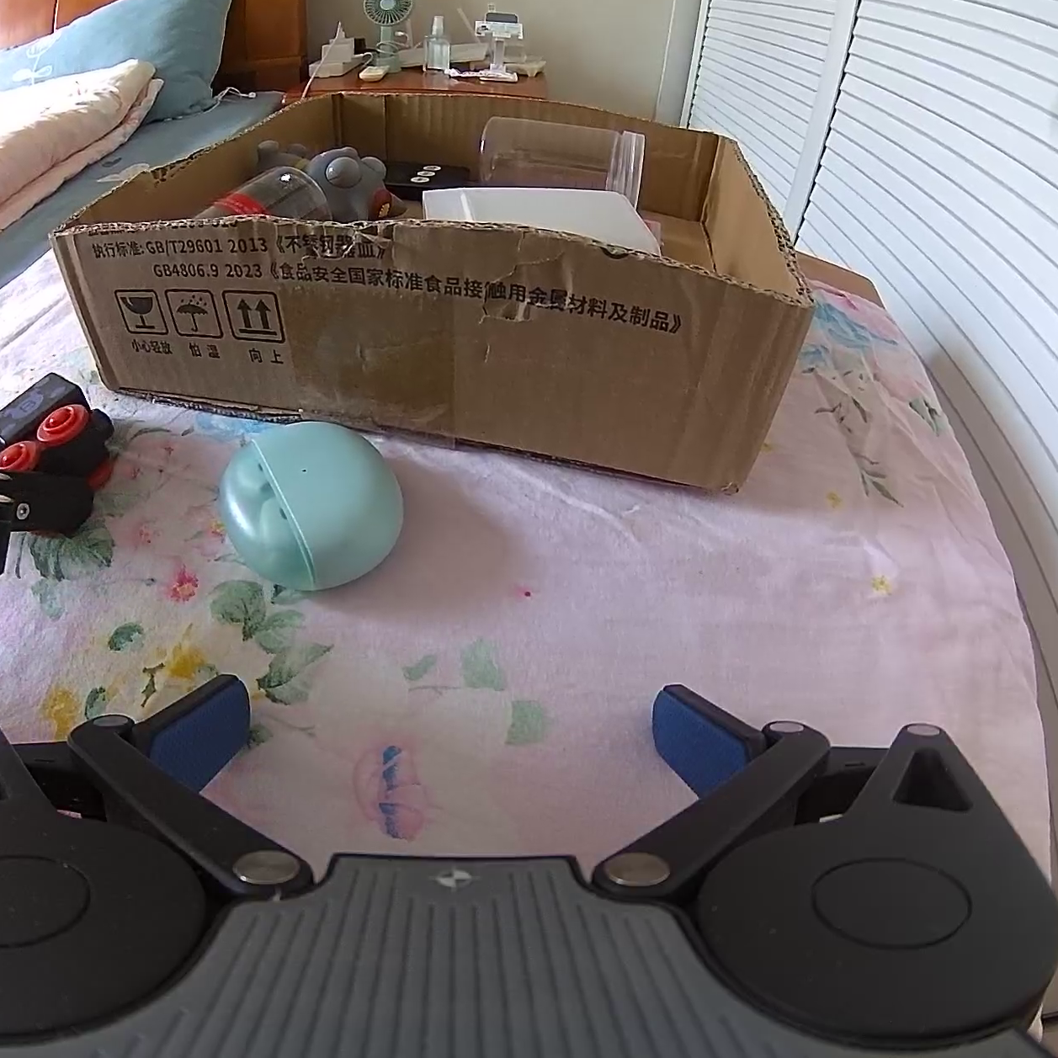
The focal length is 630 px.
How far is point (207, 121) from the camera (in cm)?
85.7
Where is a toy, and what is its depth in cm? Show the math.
Pixel: (313, 508)
Edges: (227, 531), (396, 479)
Size in pixels = √((396 - 227)² + (531 - 479)²) = 177 px
Real size ≈ 5.0 cm
Distance = focal length · real size / size in pixels = 630 · 5.0 / 177 = 17.8 cm
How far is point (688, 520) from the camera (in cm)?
19.2
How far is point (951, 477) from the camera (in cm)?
21.0
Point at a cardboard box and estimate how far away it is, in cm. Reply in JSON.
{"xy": [538, 342], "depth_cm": 16.9}
